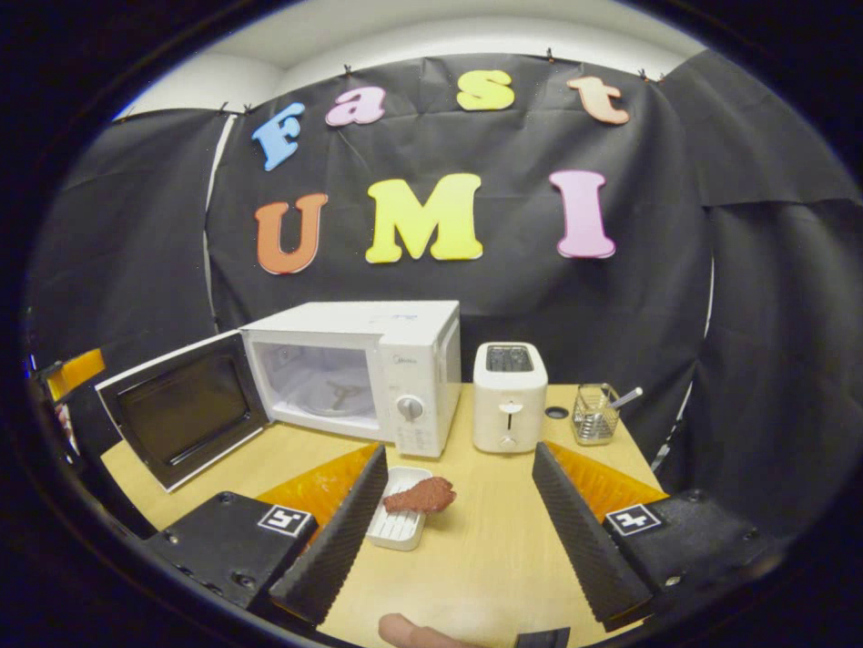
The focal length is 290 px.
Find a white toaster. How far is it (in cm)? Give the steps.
Position in the image: (509, 379)
Edge pixels: (474, 397), (544, 398)
Size in pixels = √((544 - 474)² + (398 - 397)²) = 70 px
True size ≈ 11.9 cm
Distance from the camera = focal length × true size / size in pixels = 290 × 11.9 / 70 = 49.3 cm
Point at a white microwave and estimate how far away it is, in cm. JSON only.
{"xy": [380, 397], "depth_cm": 48.8}
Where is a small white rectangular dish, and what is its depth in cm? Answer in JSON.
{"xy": [396, 527], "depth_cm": 30.2}
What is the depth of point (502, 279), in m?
0.81
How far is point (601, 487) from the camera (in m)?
0.09
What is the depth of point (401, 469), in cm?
40.3
